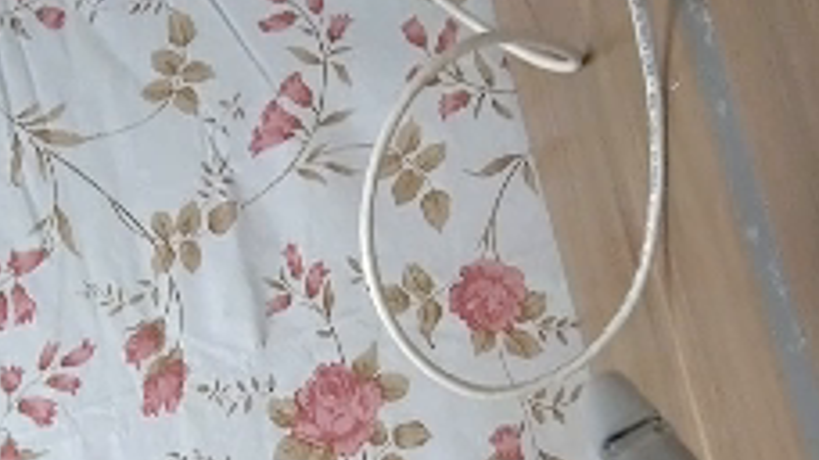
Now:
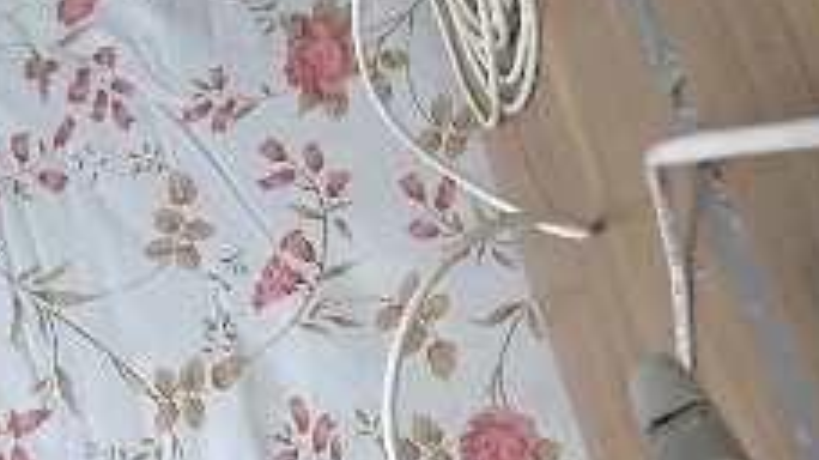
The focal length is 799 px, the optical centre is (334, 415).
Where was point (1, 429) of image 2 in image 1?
[2, 267]
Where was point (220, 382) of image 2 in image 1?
[216, 227]
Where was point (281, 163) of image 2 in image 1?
[282, 4]
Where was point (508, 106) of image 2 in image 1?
out of view
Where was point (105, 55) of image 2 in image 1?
out of view
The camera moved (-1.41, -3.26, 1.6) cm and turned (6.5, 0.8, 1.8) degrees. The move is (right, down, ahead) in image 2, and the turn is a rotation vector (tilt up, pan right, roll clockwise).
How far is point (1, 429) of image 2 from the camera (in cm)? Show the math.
Same point in image 1: (2, 267)
Lens distortion: small, but non-square pixels can throw off triangulation
Estimated depth ≈ 54.4 cm
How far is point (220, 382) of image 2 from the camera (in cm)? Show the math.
Same point in image 1: (216, 227)
Lens distortion: small, but non-square pixels can throw off triangulation
Estimated depth ≈ 53.4 cm
